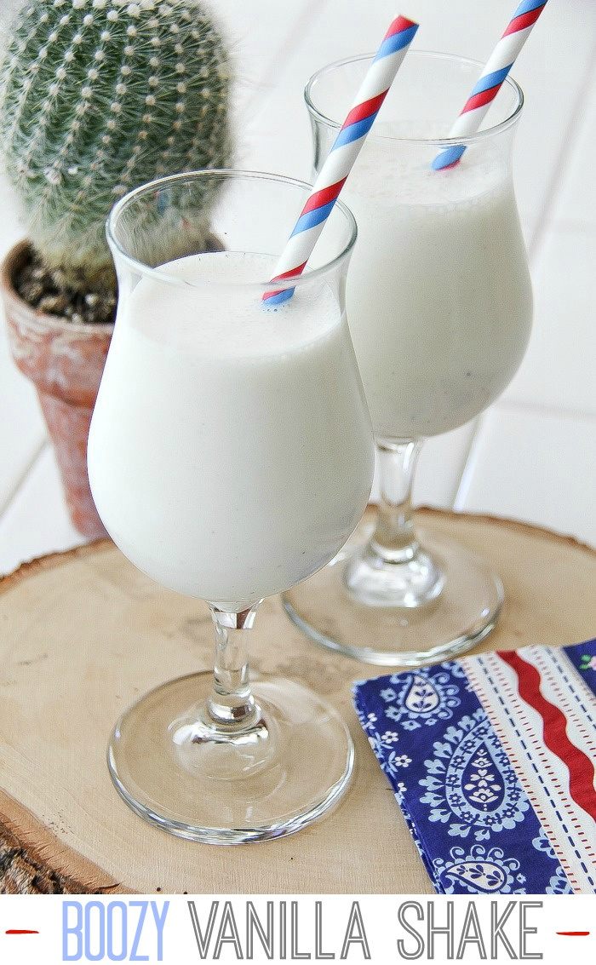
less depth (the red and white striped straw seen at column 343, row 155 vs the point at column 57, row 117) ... red and white striped straw seen at column 343, row 155
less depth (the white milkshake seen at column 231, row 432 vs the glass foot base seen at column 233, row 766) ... white milkshake
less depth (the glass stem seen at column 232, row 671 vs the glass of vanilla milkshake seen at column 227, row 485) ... glass of vanilla milkshake
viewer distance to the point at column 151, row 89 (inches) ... 24.1
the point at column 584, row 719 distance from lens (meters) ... 0.561
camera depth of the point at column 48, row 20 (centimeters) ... 60.9
